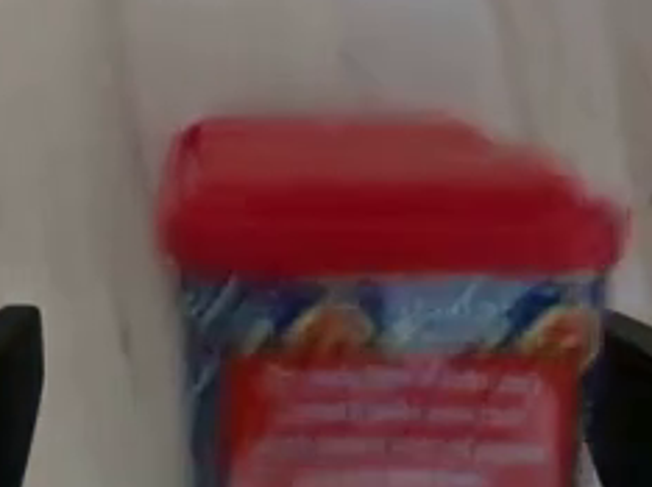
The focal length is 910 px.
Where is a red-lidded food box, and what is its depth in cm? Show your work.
Location: (385, 396)
Endpoints: (188, 400), (580, 400)
Apparent span = 580 - 188 = 392 px
Actual span ≈ 3.9 cm
Distance = focal length · actual span / apparent span = 910 · 3.9 / 392 = 9.1 cm
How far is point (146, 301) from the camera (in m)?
0.155
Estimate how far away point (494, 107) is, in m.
0.151
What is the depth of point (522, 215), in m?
0.088
